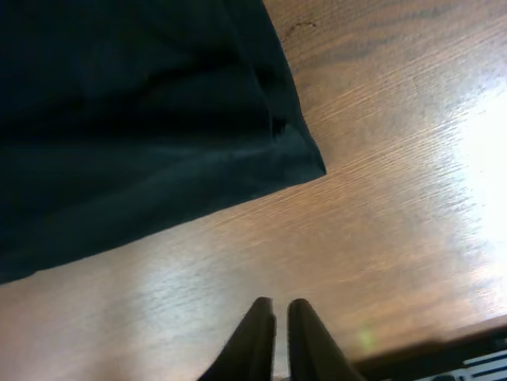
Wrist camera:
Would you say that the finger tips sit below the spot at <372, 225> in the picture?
Yes.
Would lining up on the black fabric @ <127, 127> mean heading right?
No.
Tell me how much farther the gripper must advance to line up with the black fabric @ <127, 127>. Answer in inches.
7.1
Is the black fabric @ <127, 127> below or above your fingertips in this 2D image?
Above.
